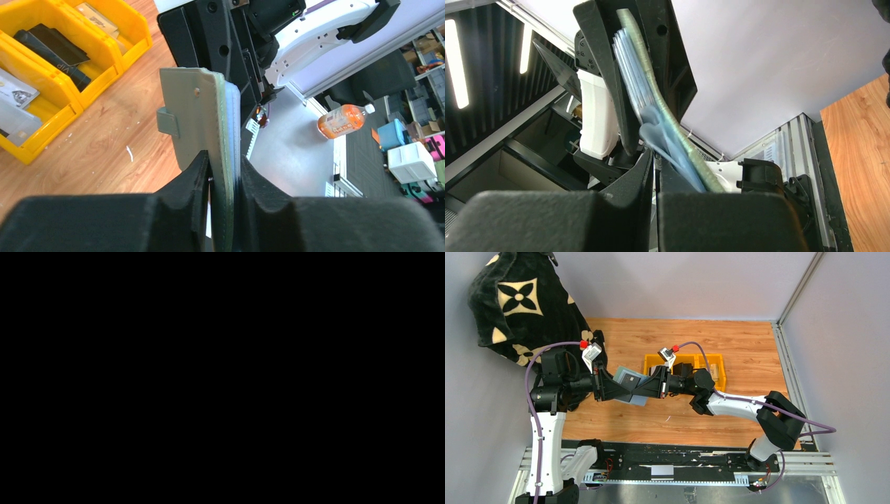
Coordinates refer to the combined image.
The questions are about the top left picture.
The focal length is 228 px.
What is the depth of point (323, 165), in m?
0.850
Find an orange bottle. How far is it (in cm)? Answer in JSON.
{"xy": [341, 118], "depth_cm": 85.2}
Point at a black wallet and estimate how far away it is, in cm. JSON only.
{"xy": [52, 50], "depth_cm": 40.4}
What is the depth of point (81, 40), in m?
0.434
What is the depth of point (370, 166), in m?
3.200
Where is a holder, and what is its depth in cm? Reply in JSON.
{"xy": [191, 115], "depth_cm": 13.2}
